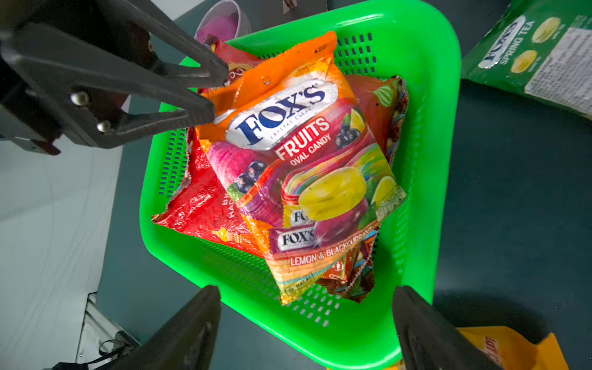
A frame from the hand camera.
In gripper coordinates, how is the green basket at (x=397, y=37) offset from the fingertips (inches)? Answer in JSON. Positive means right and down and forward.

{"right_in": 3.1, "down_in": -4.3, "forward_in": 5.7}

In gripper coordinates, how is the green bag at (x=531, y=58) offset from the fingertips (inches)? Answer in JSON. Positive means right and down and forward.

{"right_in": 7.6, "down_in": -3.8, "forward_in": 5.4}

